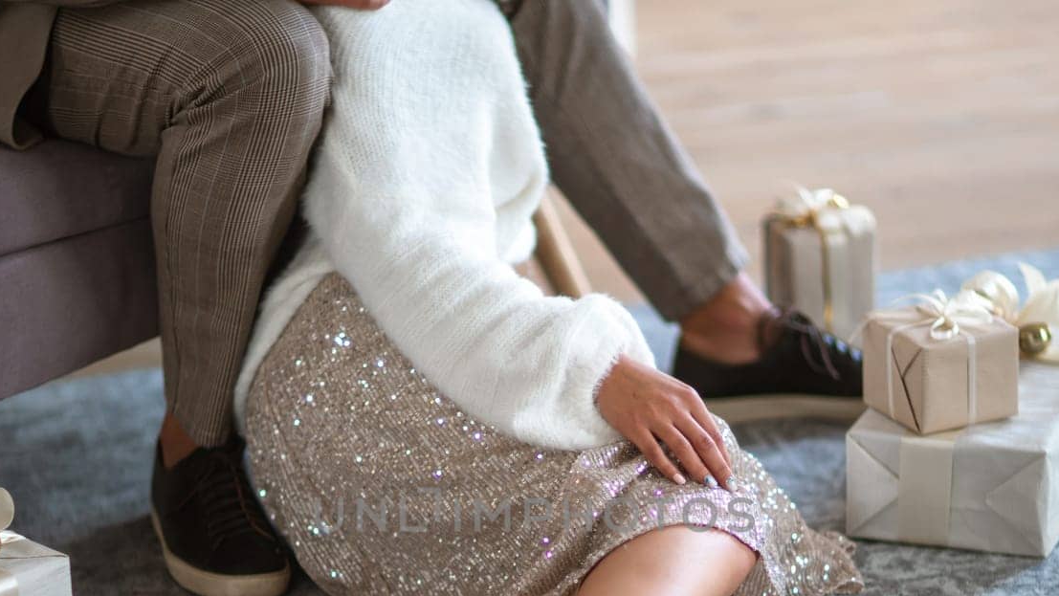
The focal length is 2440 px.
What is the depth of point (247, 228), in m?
2.757
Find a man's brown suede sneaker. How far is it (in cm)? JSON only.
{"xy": [216, 527], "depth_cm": 289.4}
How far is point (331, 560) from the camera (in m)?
2.825
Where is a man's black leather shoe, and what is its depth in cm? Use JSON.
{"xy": [780, 364], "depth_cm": 328.1}
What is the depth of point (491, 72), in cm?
277.0
